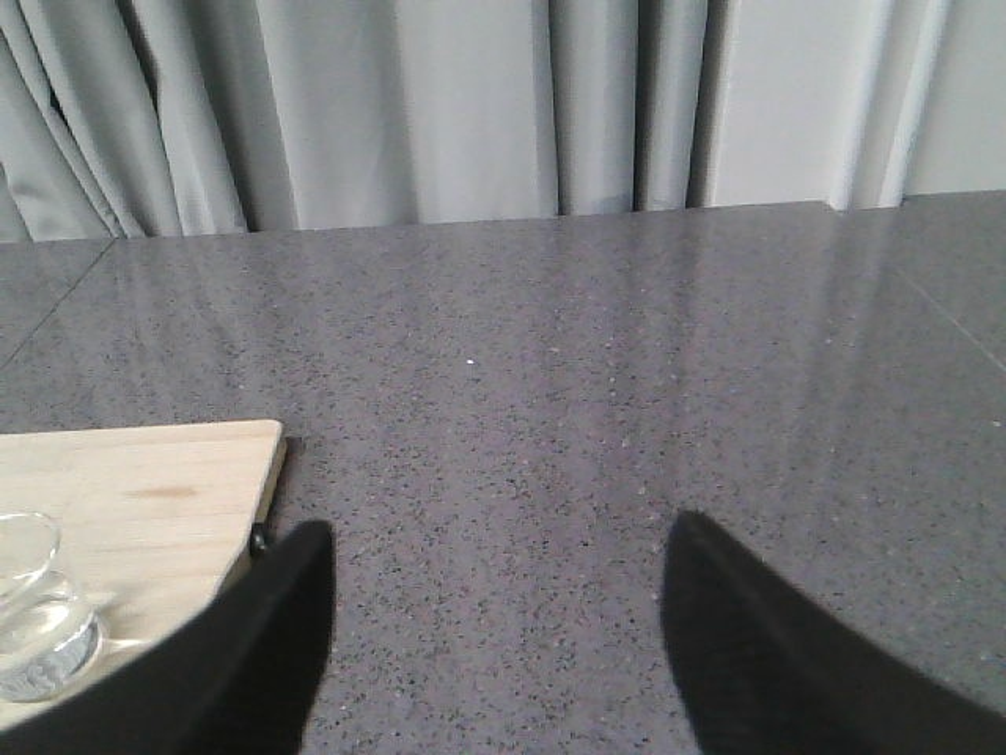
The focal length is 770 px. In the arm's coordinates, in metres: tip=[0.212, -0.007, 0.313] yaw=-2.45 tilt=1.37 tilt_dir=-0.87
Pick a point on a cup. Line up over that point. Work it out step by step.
Cup: pixel (51, 629)
Spot straight below the gripper: below the picture
Gap right in the picture ≈ -0.188 m
Gap up in the picture ≈ 0.121 m
Picture right, in the arm's axes = (cos(yaw), sin(yaw)) = (cos(-2.45), sin(-2.45)) = (-0.770, -0.638)
Picture up, in the arm's axes = (-sin(yaw), cos(yaw)) = (0.638, -0.770)
Move = gap right × picture right + gap up × picture up = -0.188 × (-0.770, -0.638) + 0.121 × (0.638, -0.770) = (0.222, 0.027) m
Target = tip + move = (0.212, -0.007) + (0.222, 0.027) = (0.434, 0.020) m
Distance to move = √(0.222² + 0.027²) = 0.224 m
Already lined up (within 0.02 m)? 0.224 ≥ 0.02, so no
